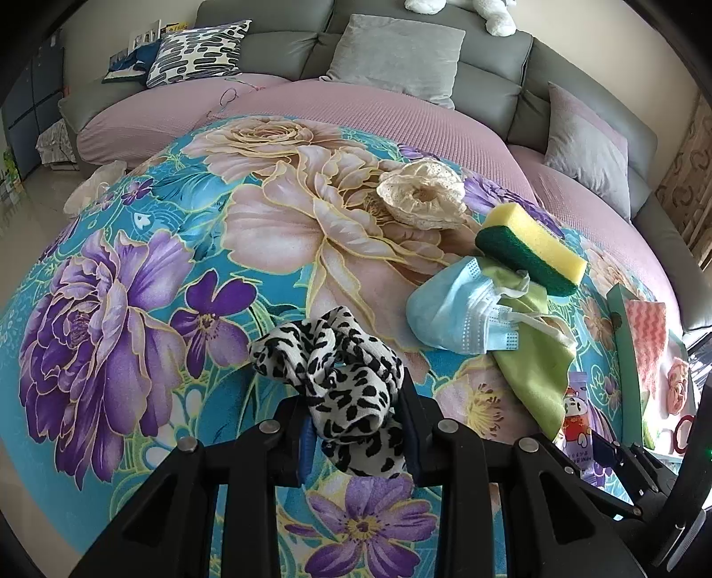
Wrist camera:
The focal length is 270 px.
Prompt: Along the viewing direction, how far away is the spot at 136,399 in millimeters?
Response: 120 millimeters

Prompt: Distance of the spot at 471,268 from the lens in millimeters?
Response: 193 millimeters

Prompt: Estimate the true distance between the spot at 348,494 and the spot at 136,399. In millimeters, please.
Response: 137 millimeters

Prompt: Camera-to-spot at 271,109 range in millimeters?
Response: 411 millimeters

Prompt: From the camera, how far is the spot at 396,156 in millimeters?
Response: 330 millimeters

